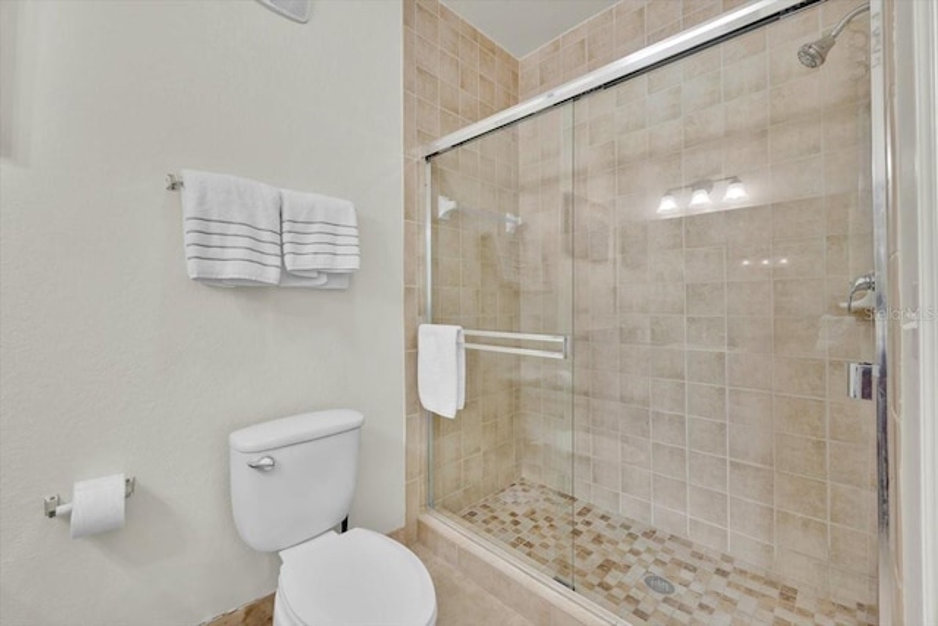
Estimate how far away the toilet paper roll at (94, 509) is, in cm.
99.0
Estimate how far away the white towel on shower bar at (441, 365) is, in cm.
165.6
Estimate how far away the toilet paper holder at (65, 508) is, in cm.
98.3
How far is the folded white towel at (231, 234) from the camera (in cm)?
117.8
